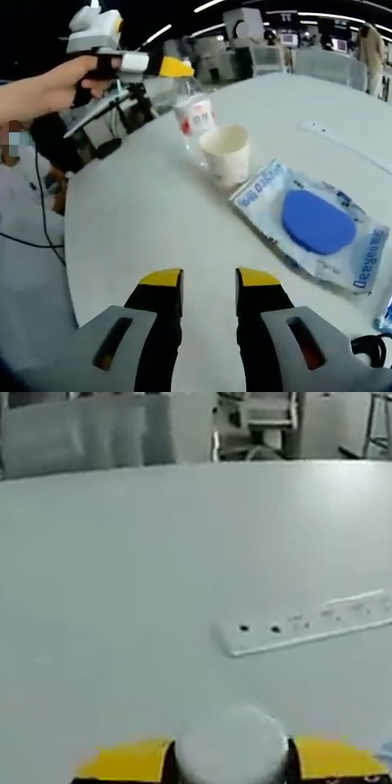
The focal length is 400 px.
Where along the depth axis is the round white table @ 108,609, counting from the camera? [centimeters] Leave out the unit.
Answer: 44.7
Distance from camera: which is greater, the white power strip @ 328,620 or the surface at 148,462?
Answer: surface at 148,462
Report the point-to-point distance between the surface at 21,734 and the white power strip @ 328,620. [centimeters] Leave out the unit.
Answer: 33.7
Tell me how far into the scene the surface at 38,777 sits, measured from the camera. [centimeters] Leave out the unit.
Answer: 26.9
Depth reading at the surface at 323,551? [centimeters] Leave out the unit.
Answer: 56.0
